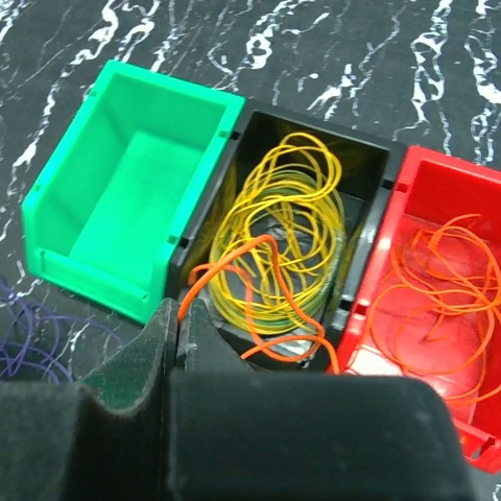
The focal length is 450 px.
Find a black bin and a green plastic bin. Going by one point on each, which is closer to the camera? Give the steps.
Black bin: at (372, 156), depth ≈ 32.2 cm
Green plastic bin: at (117, 190), depth ≈ 41.3 cm
Comparison: 32.2 < 41.3
Answer: black bin
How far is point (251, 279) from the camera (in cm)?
36.3
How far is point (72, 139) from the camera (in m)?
0.34
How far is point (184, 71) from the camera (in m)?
0.45
